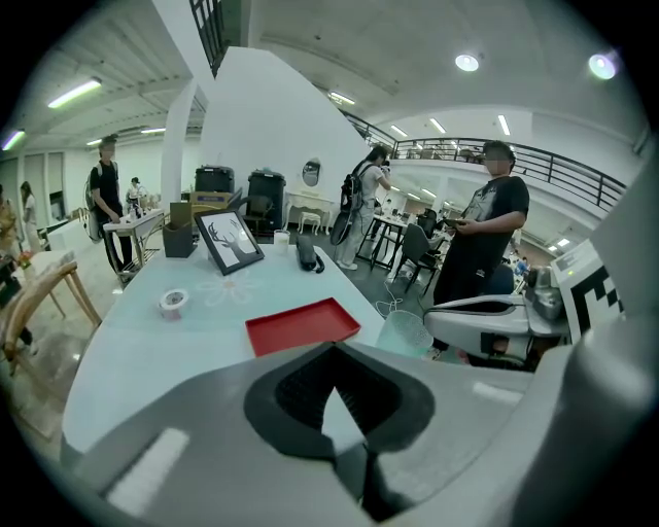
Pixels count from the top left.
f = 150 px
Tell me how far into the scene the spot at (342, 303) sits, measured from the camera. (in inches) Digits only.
14.8

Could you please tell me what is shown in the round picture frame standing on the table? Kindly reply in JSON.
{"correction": "The picture frame on the table is rectangular, not round.", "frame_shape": "rectangular", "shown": "a dark branching design on a pale background"}

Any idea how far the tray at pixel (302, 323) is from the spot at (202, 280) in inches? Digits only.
10.8

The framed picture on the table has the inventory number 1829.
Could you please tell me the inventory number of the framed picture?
It is 1829.

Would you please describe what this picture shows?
A wide-angle view from a gripper shows a pale table with several items on it in a large white indoor space, with people standing around and a railed upper level behind.

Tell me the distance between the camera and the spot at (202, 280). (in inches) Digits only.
12.6

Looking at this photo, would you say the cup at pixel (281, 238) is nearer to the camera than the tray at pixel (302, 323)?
No

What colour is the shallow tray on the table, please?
The tray is red.

